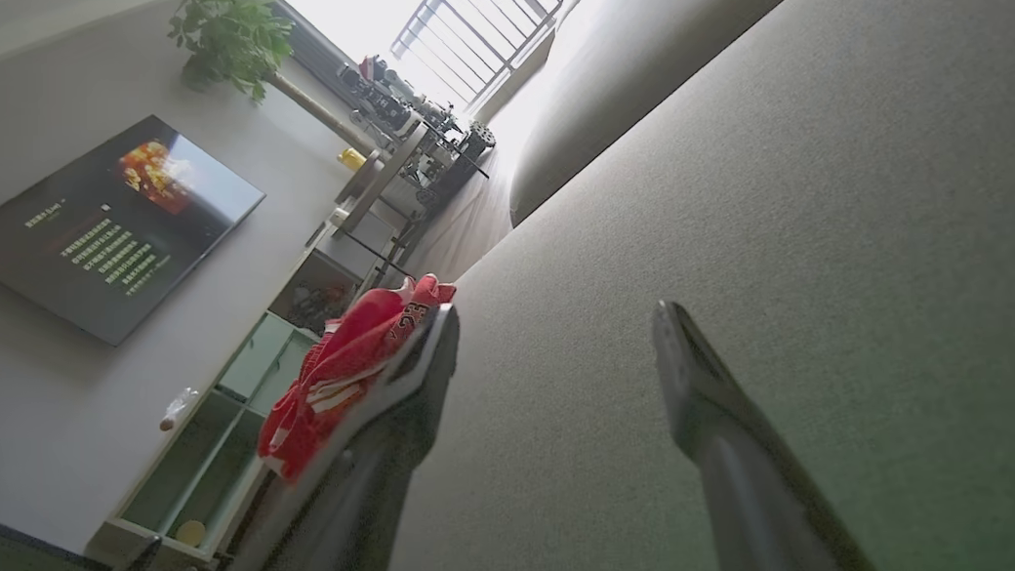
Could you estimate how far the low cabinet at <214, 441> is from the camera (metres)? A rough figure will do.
1.92 m.

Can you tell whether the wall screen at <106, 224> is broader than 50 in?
No.

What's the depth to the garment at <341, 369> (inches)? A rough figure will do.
20 in.

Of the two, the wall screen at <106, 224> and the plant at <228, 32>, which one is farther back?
The plant.

